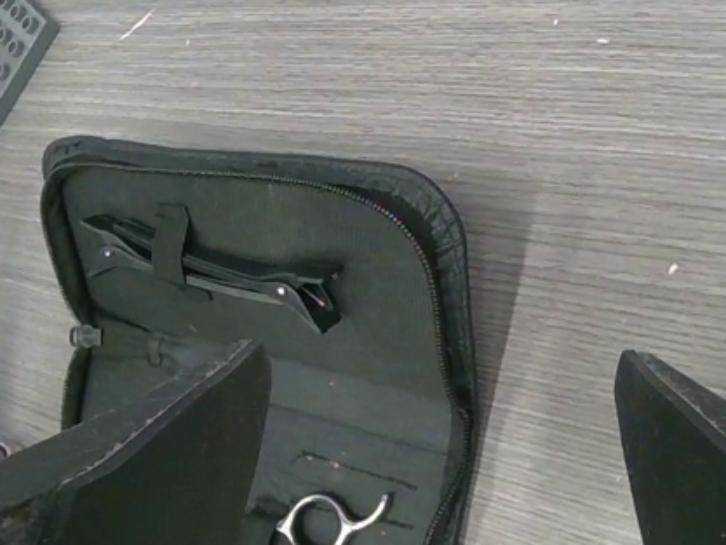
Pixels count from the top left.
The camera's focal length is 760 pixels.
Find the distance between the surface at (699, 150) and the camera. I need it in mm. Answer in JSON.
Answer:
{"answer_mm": 248}
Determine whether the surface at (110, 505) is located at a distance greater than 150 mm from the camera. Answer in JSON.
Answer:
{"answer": false}
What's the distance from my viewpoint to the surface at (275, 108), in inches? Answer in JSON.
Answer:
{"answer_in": 13.9}
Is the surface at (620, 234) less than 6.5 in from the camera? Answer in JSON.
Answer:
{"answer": false}
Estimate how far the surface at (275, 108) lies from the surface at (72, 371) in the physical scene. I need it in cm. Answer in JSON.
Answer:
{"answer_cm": 16.0}
